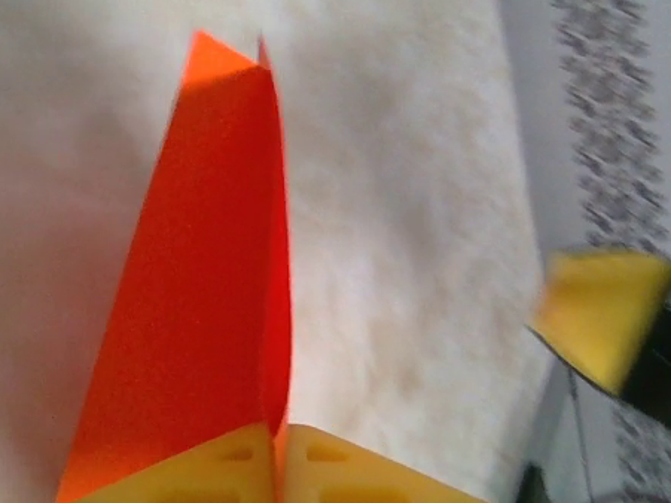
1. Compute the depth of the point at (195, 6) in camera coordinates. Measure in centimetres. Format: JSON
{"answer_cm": 18.2}
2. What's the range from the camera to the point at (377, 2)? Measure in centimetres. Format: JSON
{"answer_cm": 30.5}
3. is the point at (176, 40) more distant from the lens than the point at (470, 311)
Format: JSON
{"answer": false}
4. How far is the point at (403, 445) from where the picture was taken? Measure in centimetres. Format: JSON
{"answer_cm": 29.2}
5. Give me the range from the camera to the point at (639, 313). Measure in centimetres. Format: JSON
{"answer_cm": 24.4}
